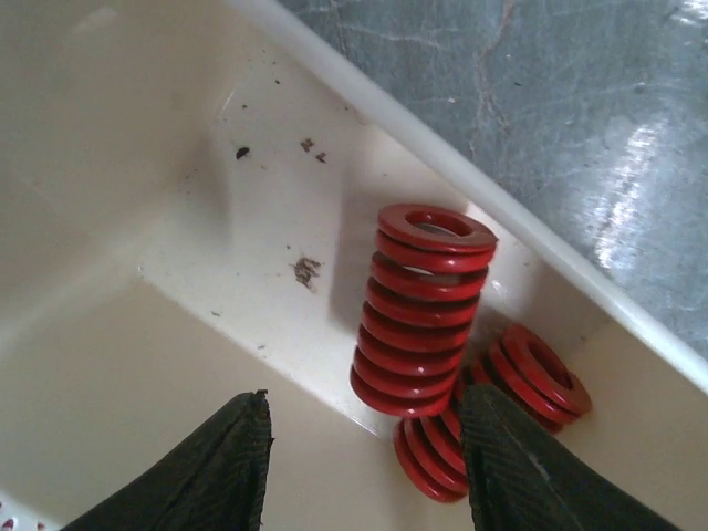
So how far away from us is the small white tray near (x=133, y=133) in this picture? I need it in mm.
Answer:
I'd say 95 millimetres.
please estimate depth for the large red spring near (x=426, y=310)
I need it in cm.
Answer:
I'd say 10.2 centimetres.
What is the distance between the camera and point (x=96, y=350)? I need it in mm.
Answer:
That's 117 millimetres.
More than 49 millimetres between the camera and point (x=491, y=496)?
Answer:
yes
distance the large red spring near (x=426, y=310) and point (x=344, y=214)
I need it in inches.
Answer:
The distance is about 1.6 inches.
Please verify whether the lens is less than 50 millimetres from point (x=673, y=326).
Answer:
no
